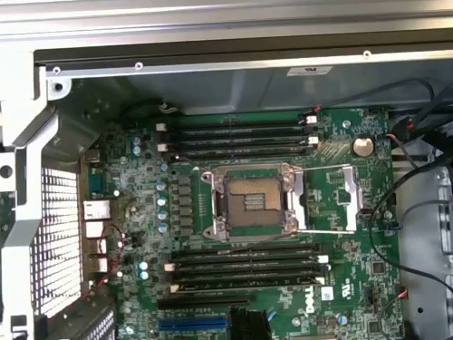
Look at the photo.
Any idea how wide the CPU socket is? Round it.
approx. 9 cm

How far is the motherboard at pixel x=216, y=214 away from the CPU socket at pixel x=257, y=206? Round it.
approx. 4 cm

